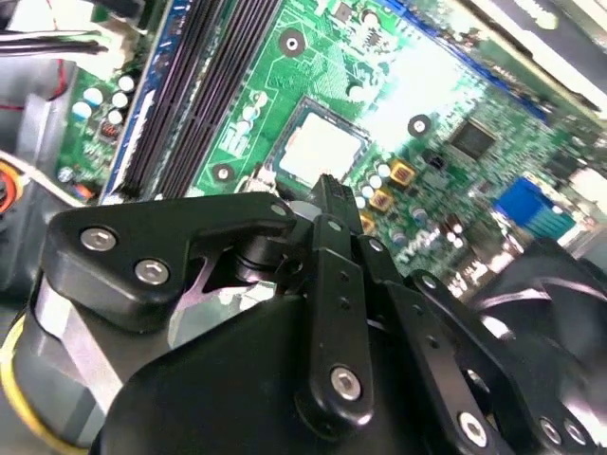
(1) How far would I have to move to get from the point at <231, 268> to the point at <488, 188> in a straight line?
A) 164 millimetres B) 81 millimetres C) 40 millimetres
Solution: A)
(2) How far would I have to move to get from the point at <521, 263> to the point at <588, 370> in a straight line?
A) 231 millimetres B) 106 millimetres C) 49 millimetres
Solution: C)
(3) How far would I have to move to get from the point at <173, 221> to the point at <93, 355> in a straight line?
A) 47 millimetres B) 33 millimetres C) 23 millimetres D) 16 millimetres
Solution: B)
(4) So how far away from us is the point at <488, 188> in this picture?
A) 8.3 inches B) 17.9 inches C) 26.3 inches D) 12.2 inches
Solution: A)
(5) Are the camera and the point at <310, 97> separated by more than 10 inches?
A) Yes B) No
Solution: B)
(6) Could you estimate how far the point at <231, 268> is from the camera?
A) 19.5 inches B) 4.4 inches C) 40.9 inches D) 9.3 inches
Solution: B)
